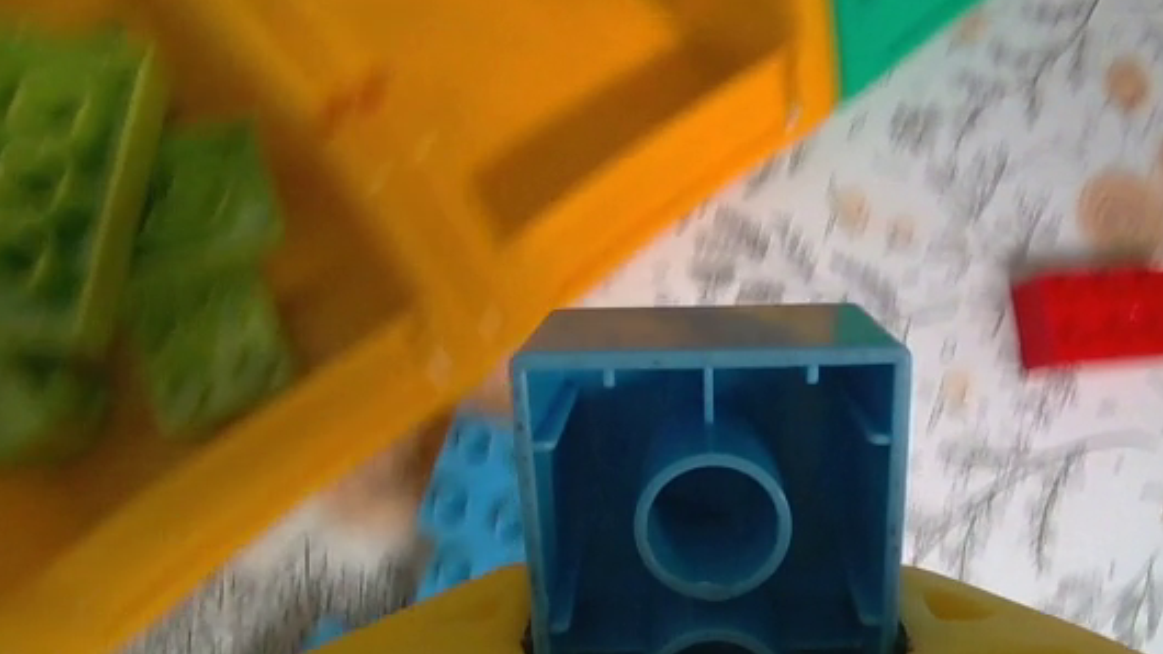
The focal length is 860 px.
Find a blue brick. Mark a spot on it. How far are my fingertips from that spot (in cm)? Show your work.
Where the fingertips would meet: pixel (712, 612), depth ≈ 9.4 cm
Blue brick: pixel (712, 453), depth ≈ 7.5 cm
Forward = object depth - fingertip depth = 7.5 - 9.4 = -1.9 cm
Right of the fingertips ≈ 0.0 cm
Down from the fingertips ≈ -2.1 cm
Distance = √(forward² + right² + down²) = √((-1.9)² + 0.0² + (-2.1)²) = 2.8 cm
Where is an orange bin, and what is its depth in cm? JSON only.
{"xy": [516, 7], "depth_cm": 26.8}
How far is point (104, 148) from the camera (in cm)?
18.9
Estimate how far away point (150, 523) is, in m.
0.170
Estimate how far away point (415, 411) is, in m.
0.196
